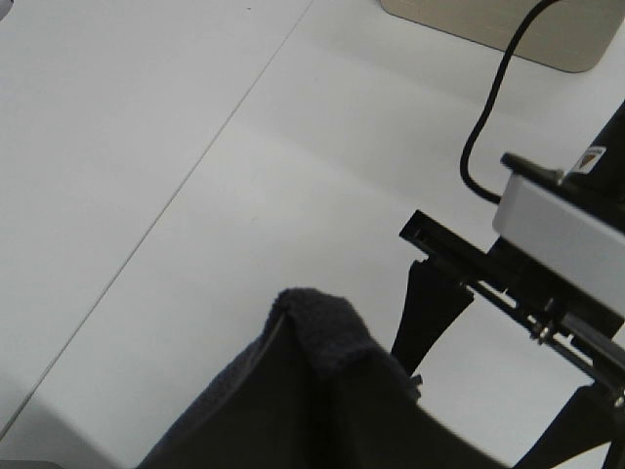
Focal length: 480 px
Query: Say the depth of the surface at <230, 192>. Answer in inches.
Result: It's about 26.0 in away.
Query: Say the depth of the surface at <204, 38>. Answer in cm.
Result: 79.7 cm from the camera.
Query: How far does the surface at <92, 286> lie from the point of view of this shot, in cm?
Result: About 64.7 cm.
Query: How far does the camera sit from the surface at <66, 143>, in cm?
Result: Approximately 76.7 cm.
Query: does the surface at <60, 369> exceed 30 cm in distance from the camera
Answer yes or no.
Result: Yes.
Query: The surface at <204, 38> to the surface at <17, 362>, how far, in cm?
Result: They're about 54.8 cm apart.
